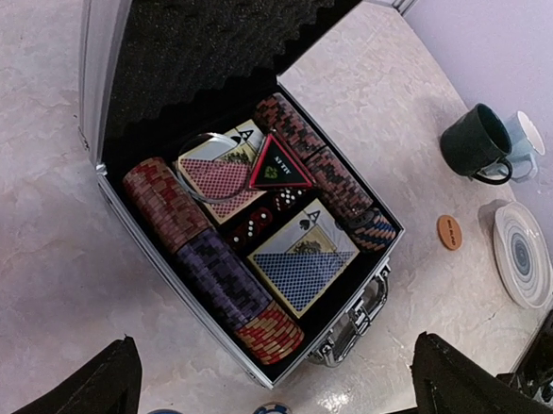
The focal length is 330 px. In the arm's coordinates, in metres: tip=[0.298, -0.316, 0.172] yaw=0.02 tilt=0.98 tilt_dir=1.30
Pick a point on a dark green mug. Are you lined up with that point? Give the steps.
Dark green mug: at (476, 141)
Spot straight below the gripper: (190, 352)
Gap right in the picture ≈ 0.354 m
Gap up in the picture ≈ 0.244 m
Picture right, in the arm's axes = (cos(yaw), sin(yaw)) = (cos(0.02), sin(0.02)) = (1.000, 0.020)
Picture up, in the arm's axes = (-sin(yaw), cos(yaw)) = (-0.020, 1.000)
Move = gap right × picture right + gap up × picture up = 0.354 × (1.000, 0.020) + 0.244 × (-0.020, 1.000) = (0.349, 0.251) m
New position = tip + move = (0.298, -0.316) + (0.349, 0.251) = (0.647, -0.065) m
Length of the move = √(0.349² + 0.251²) = 0.430 m
Lined up (within 0.02 m)? 0.430 ≥ 0.02, so no
